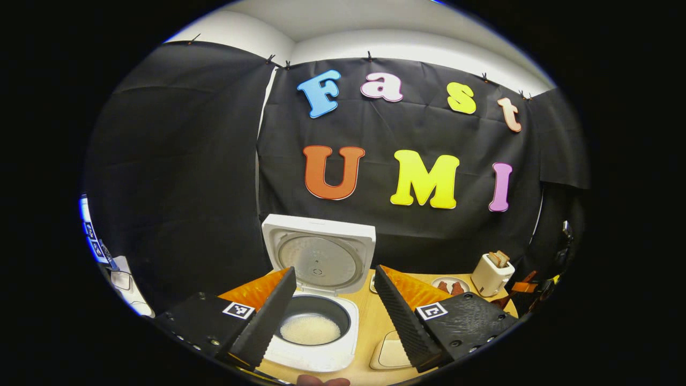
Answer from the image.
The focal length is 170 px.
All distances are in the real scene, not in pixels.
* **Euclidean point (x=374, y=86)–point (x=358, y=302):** 113.2 centimeters
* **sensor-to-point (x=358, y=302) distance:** 48.4 centimeters
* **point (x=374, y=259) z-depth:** 81.6 centimeters
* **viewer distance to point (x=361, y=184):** 82.2 centimeters
